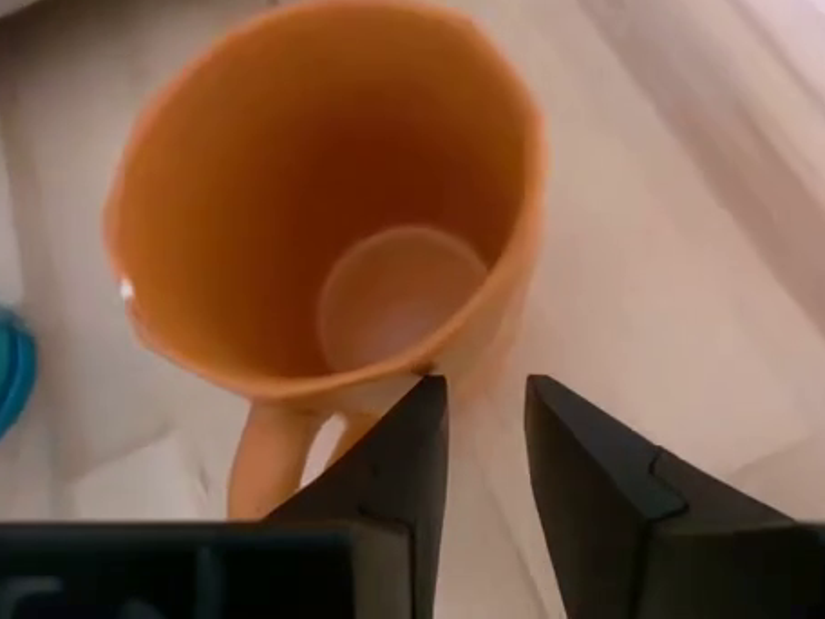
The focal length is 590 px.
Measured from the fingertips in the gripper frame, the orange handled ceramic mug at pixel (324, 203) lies 4.4 centimetres left, 2.0 centimetres up and 7.7 centimetres forward.
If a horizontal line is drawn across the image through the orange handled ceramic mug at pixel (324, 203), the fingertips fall below it.
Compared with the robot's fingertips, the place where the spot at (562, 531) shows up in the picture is lower.
